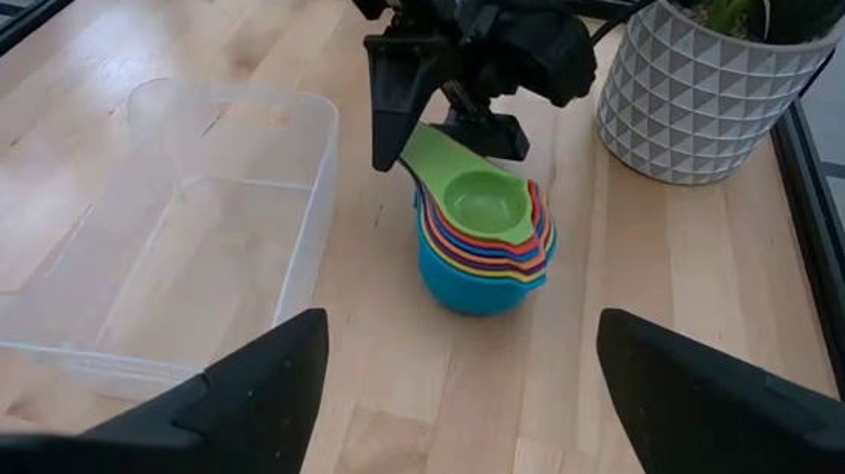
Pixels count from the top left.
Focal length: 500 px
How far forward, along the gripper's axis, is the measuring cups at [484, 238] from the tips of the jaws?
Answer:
approx. 18 cm
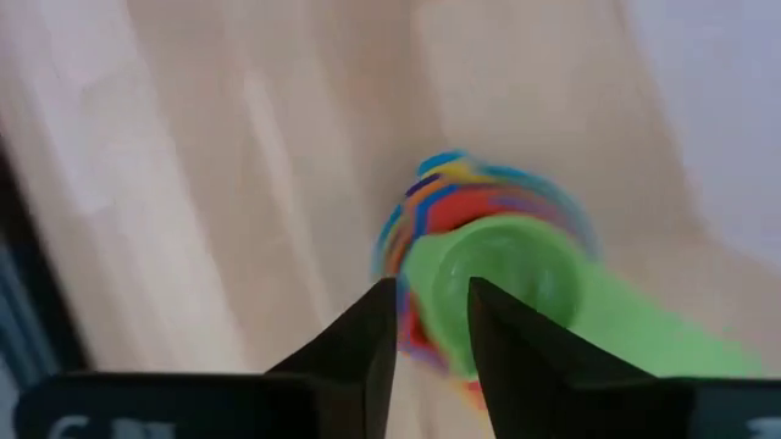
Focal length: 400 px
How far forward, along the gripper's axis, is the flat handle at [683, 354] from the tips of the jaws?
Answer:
approx. 6 cm
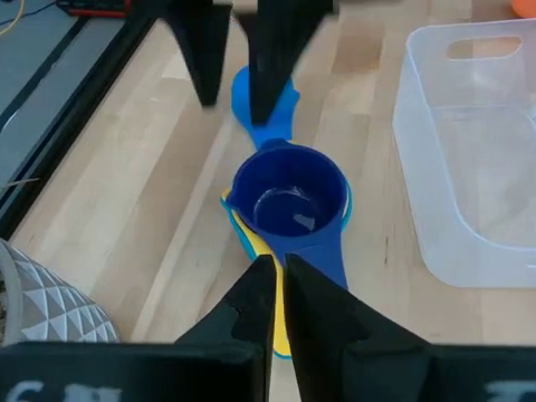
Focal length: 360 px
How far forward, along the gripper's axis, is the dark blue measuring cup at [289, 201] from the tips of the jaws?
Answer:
approx. 17 cm
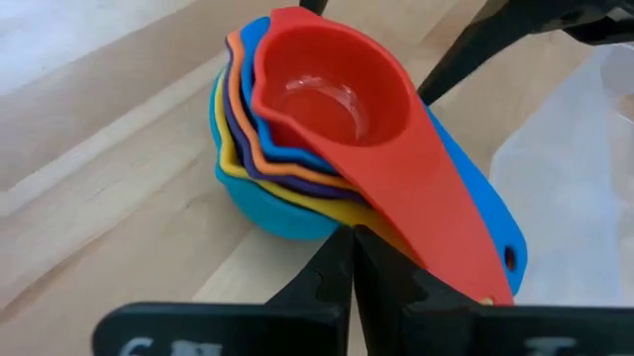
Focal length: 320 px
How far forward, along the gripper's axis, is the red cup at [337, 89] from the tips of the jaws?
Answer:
approx. 5 cm
